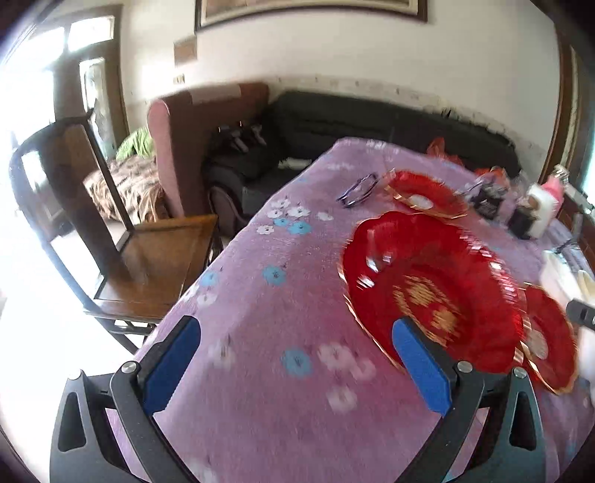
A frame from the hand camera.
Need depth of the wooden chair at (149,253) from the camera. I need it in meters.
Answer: About 0.643m from the camera.
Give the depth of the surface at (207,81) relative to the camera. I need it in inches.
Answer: 62.0in from the camera.
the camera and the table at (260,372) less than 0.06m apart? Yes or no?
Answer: No
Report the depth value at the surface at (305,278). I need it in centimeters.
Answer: About 21.6cm.
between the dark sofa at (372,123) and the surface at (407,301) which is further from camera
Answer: The dark sofa at (372,123), I'd say.
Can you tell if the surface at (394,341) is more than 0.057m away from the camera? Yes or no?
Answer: Yes
